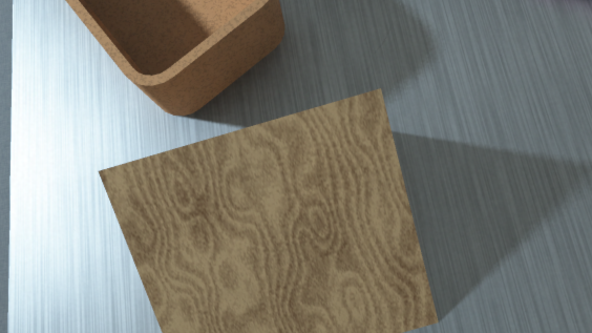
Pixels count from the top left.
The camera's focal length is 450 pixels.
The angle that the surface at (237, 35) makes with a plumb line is 0 degrees.
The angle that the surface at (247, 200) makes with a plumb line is 62 degrees.
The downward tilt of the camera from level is 76 degrees.
